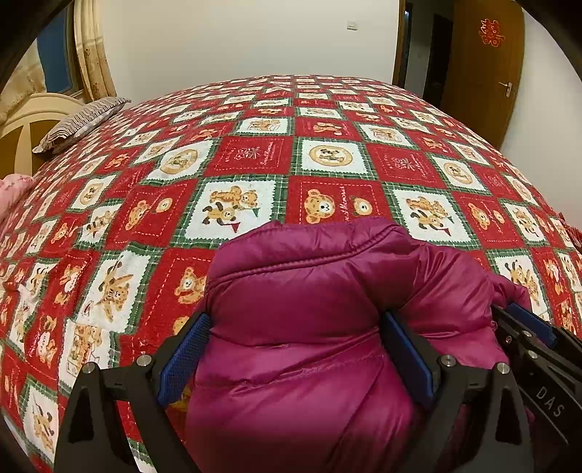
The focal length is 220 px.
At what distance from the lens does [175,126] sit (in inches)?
14.71

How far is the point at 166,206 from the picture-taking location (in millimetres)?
199

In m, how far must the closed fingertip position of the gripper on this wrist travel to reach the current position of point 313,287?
0.041

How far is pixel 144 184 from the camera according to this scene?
0.227m

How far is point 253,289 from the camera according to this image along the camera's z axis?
97 millimetres

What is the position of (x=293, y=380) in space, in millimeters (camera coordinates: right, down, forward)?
(0, 55, 87)

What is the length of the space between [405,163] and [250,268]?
0.848 feet

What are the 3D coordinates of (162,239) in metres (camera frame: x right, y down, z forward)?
(-0.113, -0.012, 0.171)

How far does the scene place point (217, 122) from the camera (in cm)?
34.9

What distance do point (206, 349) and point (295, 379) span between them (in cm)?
4.6

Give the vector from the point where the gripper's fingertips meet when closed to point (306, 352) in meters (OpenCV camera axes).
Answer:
(0.005, 0.009, -0.036)

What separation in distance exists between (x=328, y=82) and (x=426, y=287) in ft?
2.746

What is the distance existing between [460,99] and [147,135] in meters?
2.584

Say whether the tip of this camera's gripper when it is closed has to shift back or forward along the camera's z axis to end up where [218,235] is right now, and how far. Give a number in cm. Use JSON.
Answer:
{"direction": "forward", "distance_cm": 4.3}

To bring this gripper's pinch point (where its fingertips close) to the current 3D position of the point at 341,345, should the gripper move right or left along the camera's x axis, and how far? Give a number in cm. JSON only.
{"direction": "right", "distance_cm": 2.2}

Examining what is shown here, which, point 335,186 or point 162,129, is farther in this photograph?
point 162,129

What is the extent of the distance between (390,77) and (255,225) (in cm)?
207.9

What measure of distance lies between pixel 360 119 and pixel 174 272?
0.391 metres

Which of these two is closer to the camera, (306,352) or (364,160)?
(306,352)

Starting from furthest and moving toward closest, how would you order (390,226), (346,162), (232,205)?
1. (346,162)
2. (232,205)
3. (390,226)

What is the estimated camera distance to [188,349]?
84 mm

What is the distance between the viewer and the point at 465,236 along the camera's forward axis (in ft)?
0.583

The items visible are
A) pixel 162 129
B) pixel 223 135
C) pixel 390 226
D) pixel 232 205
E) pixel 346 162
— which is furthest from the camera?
pixel 162 129

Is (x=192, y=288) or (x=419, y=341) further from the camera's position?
(x=192, y=288)

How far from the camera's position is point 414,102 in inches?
20.56

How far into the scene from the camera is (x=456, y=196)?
218mm

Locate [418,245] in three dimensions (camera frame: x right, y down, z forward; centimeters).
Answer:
(6.4, -0.4, 10.4)
